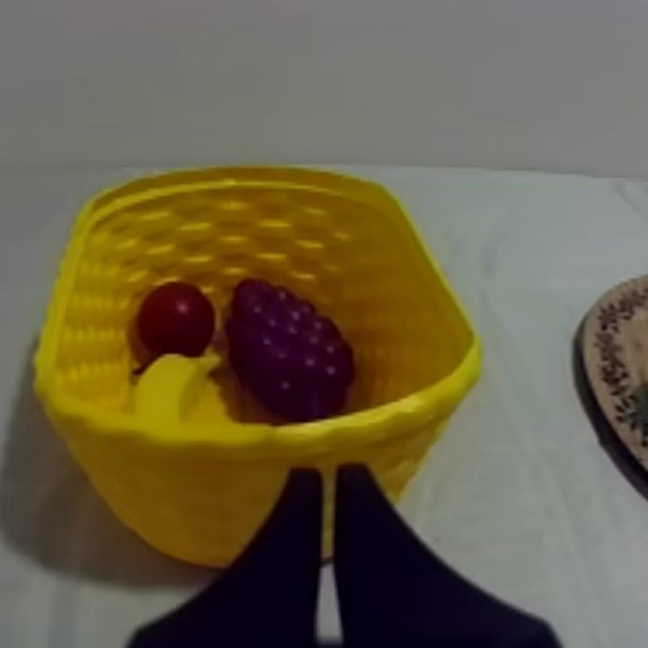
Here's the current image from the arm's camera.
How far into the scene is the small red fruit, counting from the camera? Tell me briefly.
Somewhere near 396 mm.
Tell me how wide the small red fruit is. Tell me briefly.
48 mm or so.
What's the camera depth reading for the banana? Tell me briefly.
Approximately 370 mm.
